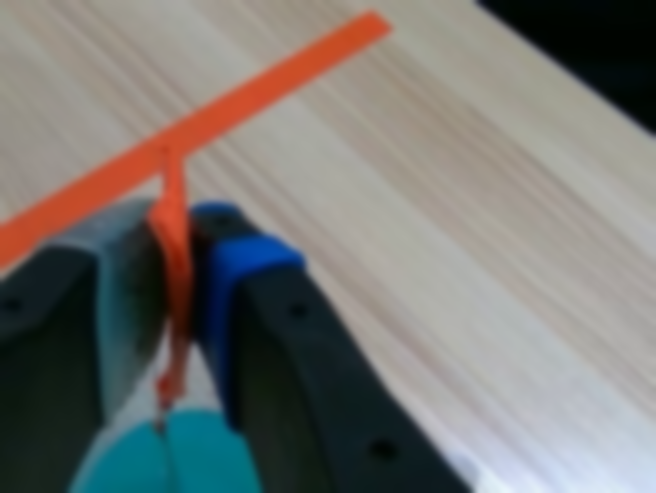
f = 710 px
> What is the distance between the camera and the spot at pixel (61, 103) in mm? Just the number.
349
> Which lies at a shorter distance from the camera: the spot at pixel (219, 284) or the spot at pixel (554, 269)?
spot at pixel (219, 284)
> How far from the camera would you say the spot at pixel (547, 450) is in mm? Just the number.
317
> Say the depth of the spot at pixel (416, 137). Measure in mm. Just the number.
389
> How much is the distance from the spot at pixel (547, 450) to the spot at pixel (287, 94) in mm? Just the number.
217
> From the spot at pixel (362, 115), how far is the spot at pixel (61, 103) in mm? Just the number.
162
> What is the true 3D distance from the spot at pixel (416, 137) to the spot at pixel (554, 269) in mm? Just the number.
99
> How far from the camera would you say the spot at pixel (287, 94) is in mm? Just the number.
384
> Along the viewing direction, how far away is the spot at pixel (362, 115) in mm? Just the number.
388
